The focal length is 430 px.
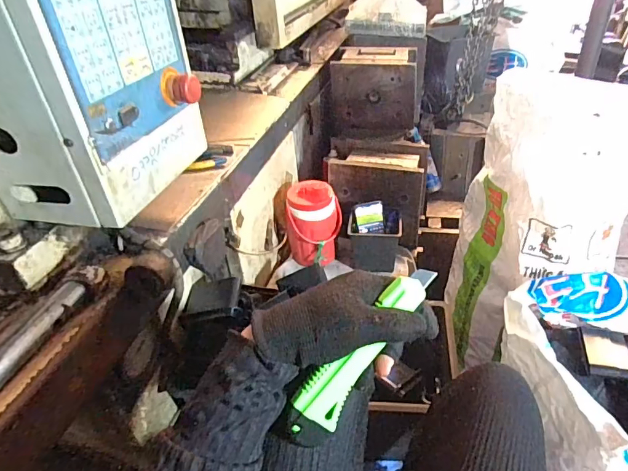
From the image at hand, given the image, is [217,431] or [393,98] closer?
[217,431]

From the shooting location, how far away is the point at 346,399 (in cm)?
34.0

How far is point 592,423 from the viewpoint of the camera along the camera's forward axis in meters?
0.526

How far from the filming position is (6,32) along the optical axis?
44.1 centimetres

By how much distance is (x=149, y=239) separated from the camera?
26.14 inches

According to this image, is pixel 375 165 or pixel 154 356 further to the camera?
pixel 375 165

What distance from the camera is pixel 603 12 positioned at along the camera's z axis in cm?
121.5

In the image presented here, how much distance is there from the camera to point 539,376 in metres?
0.600

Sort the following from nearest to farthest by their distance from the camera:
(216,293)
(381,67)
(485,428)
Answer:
(485,428)
(216,293)
(381,67)

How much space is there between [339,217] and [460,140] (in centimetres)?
62.5

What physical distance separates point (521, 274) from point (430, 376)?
28.3 centimetres

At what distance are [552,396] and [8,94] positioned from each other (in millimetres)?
750

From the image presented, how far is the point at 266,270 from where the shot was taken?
1.098 meters

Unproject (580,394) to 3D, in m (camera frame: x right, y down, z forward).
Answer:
(0.368, 0.221, 0.546)

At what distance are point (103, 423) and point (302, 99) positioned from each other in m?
0.862

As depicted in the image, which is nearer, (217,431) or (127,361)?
(217,431)

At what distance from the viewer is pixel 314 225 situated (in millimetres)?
1045

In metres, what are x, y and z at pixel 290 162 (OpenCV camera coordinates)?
(-0.054, -0.196, 1.168)

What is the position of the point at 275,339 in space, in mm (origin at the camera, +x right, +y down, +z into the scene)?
(-24, 72, 312)

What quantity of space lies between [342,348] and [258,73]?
108.7 centimetres

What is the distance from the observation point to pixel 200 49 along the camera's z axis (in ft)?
3.784

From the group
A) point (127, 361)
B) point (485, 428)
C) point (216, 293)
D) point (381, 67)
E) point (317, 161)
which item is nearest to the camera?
point (485, 428)

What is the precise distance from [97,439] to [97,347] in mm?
223
